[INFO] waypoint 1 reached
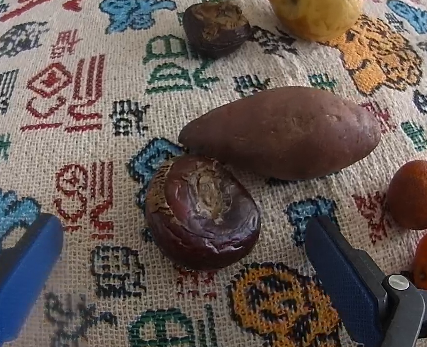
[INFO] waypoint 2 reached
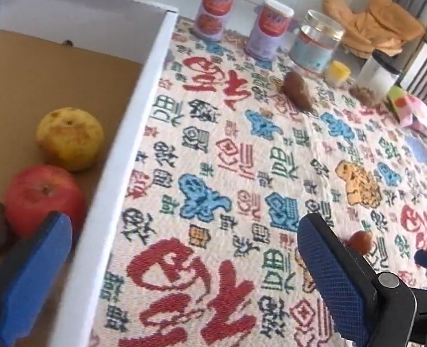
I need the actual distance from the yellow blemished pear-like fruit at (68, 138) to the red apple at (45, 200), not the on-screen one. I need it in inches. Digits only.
2.9
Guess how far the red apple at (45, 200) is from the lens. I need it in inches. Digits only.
7.9
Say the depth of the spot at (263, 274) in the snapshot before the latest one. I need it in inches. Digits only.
4.7
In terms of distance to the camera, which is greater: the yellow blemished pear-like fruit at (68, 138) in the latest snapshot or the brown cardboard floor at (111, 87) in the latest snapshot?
brown cardboard floor
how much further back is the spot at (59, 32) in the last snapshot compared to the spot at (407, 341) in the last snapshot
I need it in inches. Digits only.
13.5
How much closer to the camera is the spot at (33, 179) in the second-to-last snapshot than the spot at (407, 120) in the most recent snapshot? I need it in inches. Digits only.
19.8
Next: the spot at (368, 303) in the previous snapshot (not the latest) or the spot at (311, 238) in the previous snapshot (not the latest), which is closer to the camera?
spot at (368, 303) in the previous snapshot (not the latest)
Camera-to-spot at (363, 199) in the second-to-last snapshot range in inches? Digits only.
5.3
